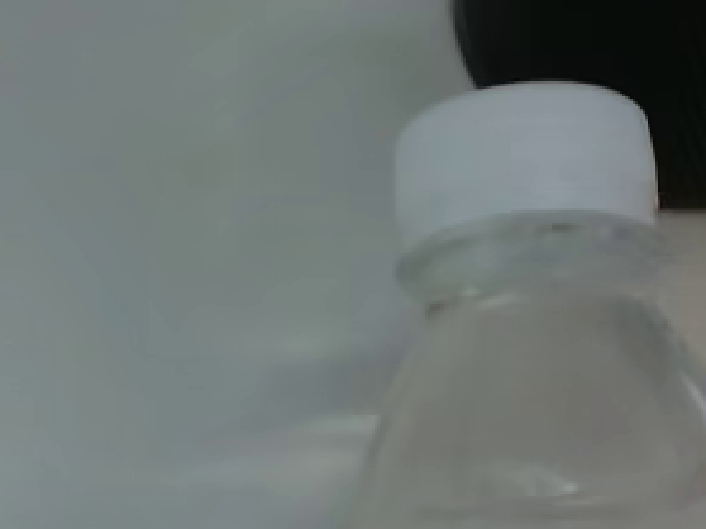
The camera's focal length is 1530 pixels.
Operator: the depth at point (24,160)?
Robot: Approximately 26.6 cm.
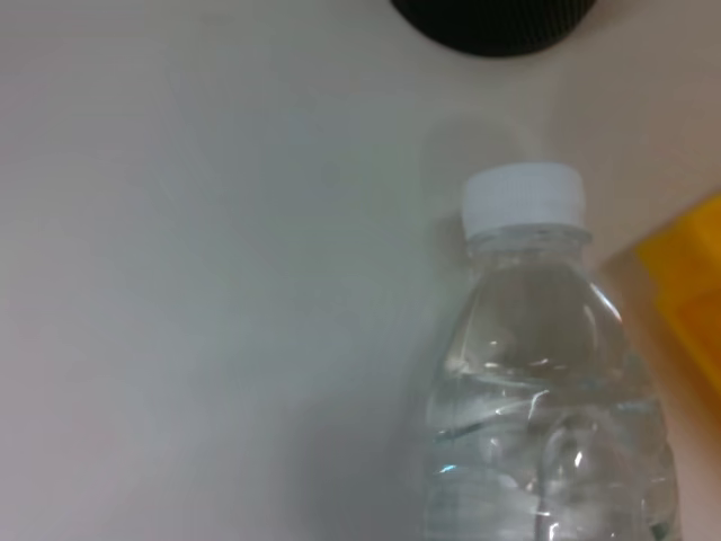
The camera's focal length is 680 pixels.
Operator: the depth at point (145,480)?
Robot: Approximately 18.2 cm.
